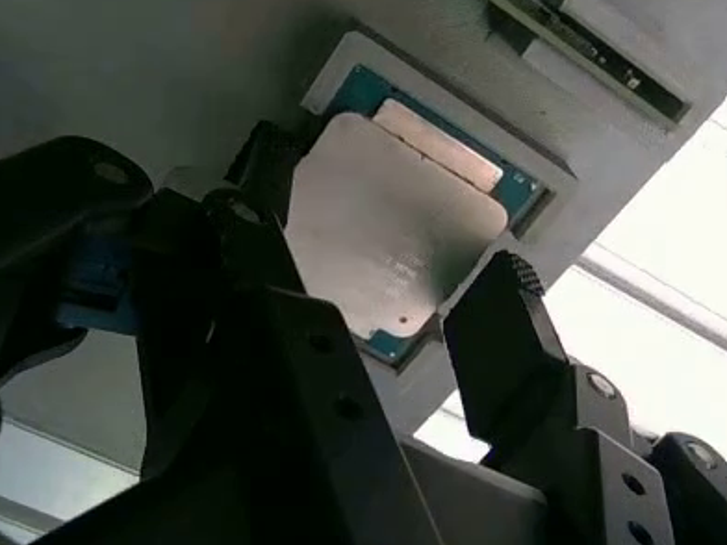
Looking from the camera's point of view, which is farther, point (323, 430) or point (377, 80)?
point (377, 80)

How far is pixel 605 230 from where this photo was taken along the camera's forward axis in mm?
176

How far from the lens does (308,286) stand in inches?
6.23

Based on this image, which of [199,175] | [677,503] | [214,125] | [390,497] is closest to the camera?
[390,497]

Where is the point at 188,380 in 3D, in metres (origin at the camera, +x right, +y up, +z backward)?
(-0.025, -0.015, -0.102)

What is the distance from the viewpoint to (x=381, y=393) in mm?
187

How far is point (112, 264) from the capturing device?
103mm

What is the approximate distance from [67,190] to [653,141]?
0.329 feet

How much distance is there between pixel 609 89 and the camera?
0.130m

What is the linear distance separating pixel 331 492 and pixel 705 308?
0.497 feet

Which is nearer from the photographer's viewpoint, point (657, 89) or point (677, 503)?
point (677, 503)

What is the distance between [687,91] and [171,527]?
0.113m

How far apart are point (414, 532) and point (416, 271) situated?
3.56 inches

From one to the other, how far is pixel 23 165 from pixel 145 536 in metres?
0.057

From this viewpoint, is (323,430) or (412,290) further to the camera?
(412,290)

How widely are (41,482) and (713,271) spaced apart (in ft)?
0.639

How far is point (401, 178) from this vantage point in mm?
146

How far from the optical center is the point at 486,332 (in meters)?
0.145

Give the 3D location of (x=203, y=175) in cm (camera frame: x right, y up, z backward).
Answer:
(-2.9, 1.7, -13.0)

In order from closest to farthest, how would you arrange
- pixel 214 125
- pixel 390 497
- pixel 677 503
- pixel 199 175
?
1. pixel 390 497
2. pixel 677 503
3. pixel 199 175
4. pixel 214 125

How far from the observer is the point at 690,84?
13.1 cm

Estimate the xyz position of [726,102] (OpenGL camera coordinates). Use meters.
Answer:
(0.079, 0.037, -0.162)

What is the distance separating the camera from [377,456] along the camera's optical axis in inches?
3.03
